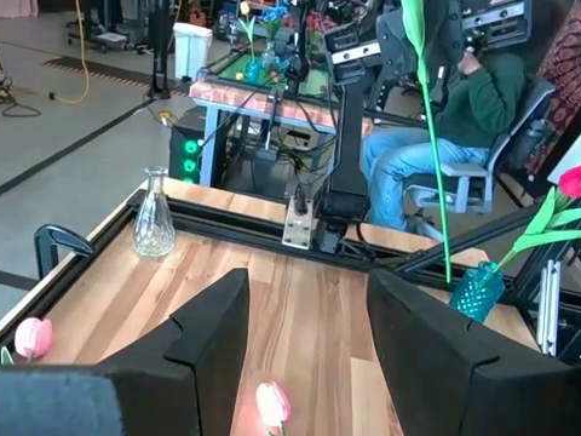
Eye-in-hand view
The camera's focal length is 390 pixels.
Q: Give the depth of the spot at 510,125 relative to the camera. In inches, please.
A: From the viewpoint of this photo, the spot at 510,125 is 77.8 in away.
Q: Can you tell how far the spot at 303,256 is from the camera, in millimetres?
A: The estimated depth of the spot at 303,256 from the camera is 720 mm.
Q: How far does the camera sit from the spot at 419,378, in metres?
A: From the lens, the spot at 419,378 is about 0.077 m away.
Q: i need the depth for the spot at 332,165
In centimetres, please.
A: The z-distance from the camera to the spot at 332,165 is 66.6 cm.
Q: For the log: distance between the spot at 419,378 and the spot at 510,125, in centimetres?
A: The spot at 510,125 lies at a distance from the spot at 419,378 of about 223.2 cm.
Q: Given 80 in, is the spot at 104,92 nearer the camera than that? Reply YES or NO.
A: NO
